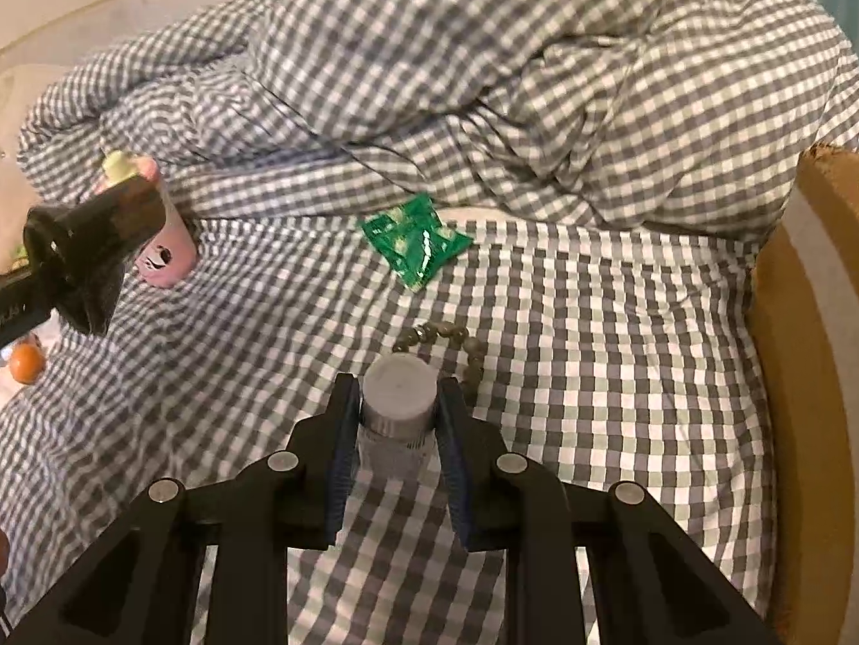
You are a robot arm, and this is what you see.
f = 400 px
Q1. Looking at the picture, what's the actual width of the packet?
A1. 6 cm

